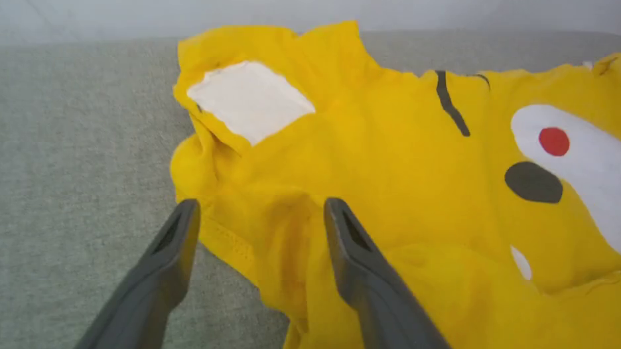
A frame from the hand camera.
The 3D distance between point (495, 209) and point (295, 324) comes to 0.12 m.
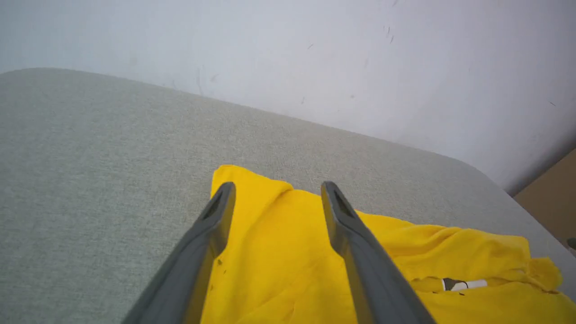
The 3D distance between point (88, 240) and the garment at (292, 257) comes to 0.16 m.
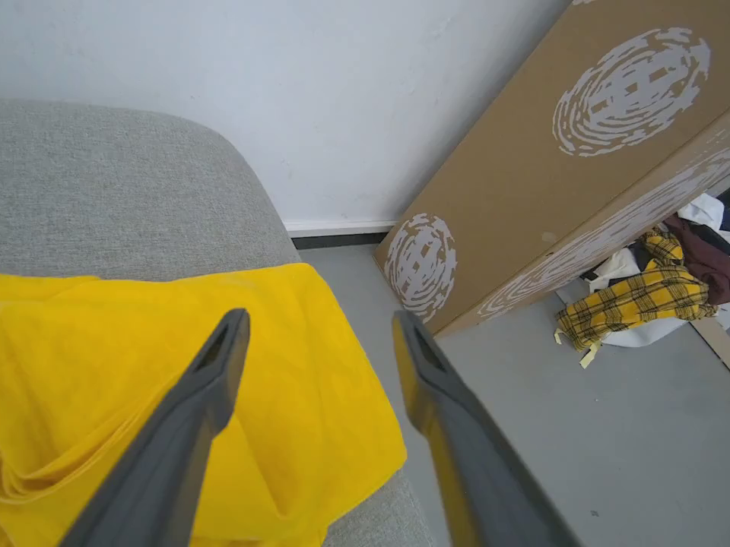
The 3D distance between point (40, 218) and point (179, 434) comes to 0.23 m.
